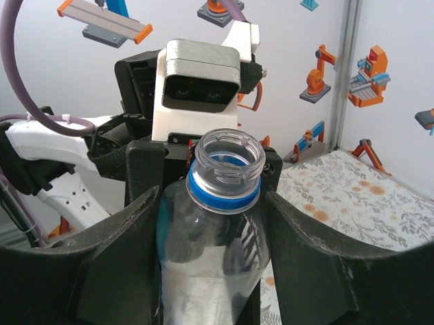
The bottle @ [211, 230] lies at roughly 11.0 centimetres from the camera.
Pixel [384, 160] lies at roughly 85.6 centimetres from the camera.
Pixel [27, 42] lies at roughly 54.9 centimetres from the camera.
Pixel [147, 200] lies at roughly 12.1 centimetres from the camera.
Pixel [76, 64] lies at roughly 59.8 centimetres from the camera.
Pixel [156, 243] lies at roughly 12.2 centimetres from the camera.
